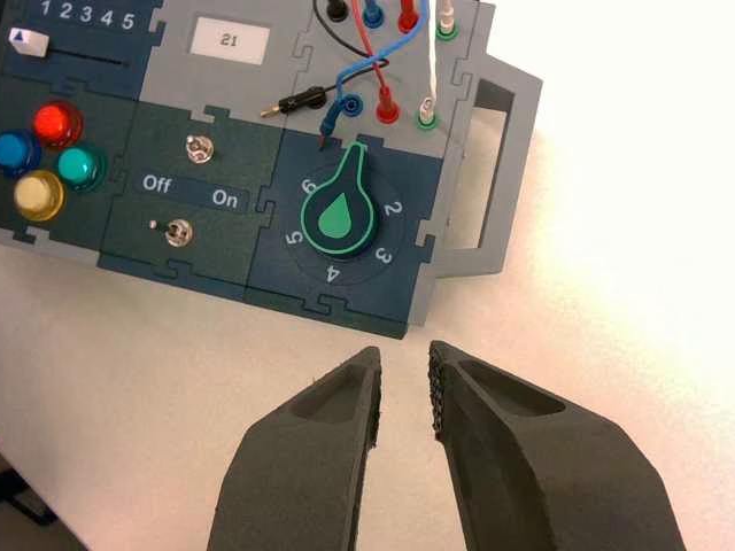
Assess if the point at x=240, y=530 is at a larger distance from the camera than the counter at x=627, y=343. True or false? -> false
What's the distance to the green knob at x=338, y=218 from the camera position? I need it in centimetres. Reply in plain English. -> From where the picture was taken, the green knob at x=338, y=218 is about 27.6 centimetres away.
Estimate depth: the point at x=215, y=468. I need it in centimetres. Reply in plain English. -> The camera sees the point at x=215, y=468 at a depth of 39.0 centimetres.
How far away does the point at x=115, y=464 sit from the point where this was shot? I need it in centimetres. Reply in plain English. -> From where the picture was taken, the point at x=115, y=464 is about 40.1 centimetres away.
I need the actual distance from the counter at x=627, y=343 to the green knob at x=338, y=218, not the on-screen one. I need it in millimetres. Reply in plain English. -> Measured in 3D, the distance from the counter at x=627, y=343 to the green knob at x=338, y=218 is 239 millimetres.
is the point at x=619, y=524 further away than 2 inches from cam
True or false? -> true
